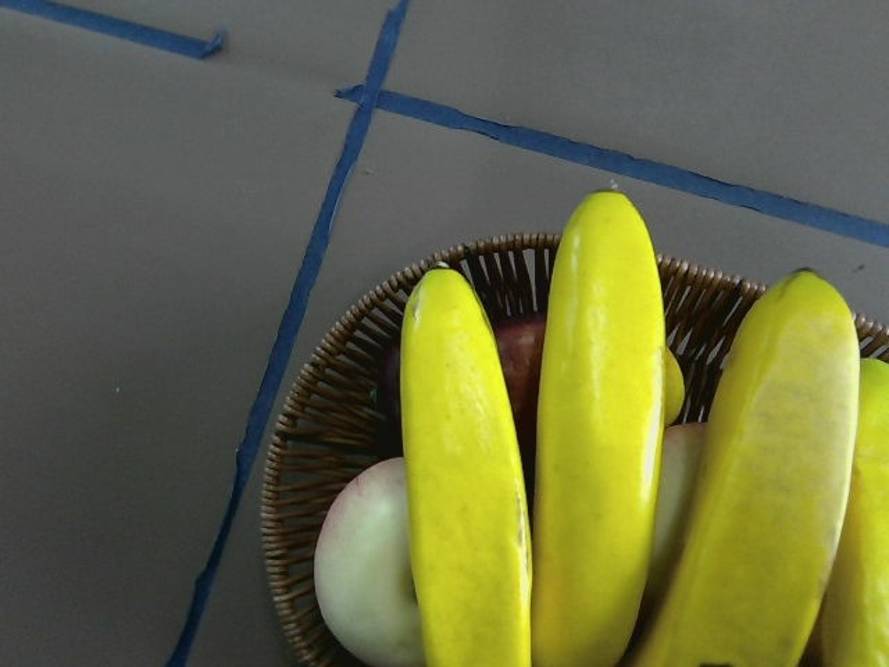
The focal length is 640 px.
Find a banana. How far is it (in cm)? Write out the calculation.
Pixel: (467, 503)
Endpoints: (406, 472), (520, 465)
Size in the image = √((520 − 406)² + (472 − 465)²) = 114 px
Physical size ≈ 3.6 cm
Distance from the camera = focal length × physical size / size in the image = 640 × 3.6 / 114 = 20.2 cm
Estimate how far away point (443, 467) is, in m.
0.198
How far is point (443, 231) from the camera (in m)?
0.312
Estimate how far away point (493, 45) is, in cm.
31.4
